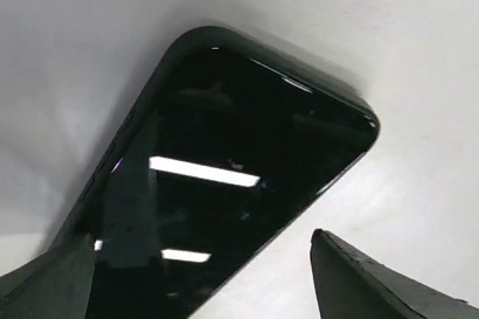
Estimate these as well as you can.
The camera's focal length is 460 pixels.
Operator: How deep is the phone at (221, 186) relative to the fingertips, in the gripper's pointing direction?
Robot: 0.8 centimeters
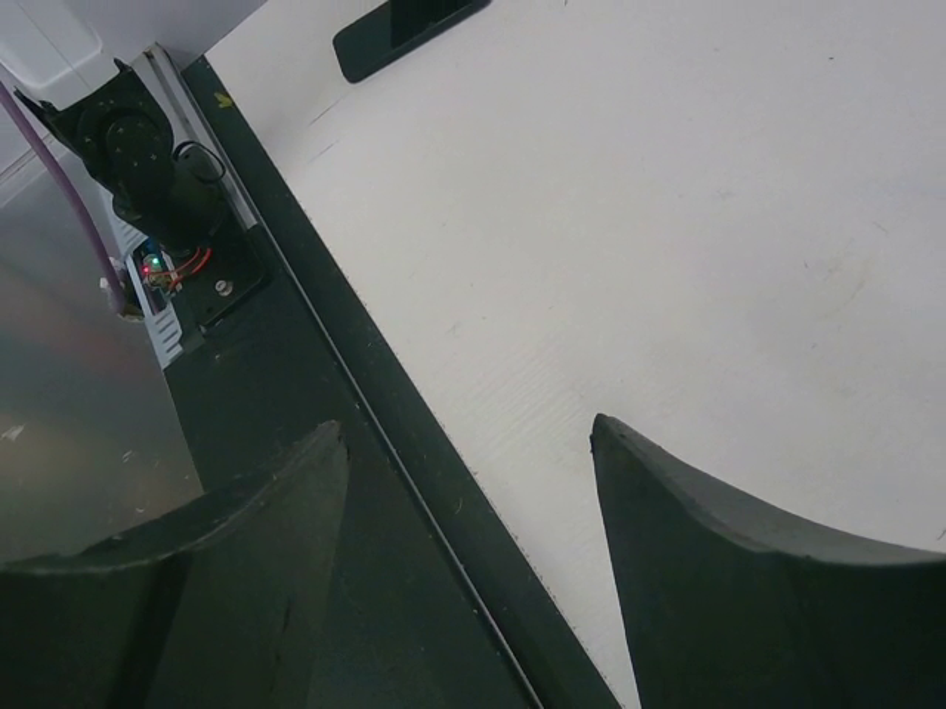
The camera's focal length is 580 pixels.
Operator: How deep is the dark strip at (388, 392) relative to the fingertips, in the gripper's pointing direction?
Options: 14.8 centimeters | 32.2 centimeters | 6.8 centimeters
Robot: 14.8 centimeters
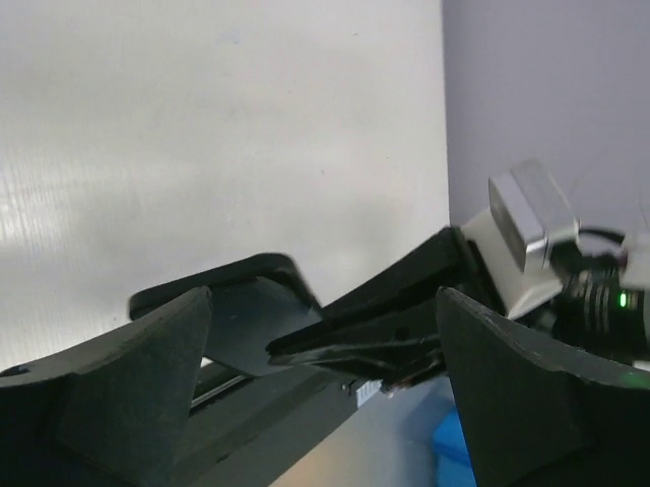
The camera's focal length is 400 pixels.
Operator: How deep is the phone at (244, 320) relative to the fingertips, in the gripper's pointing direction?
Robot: 1.3 centimeters
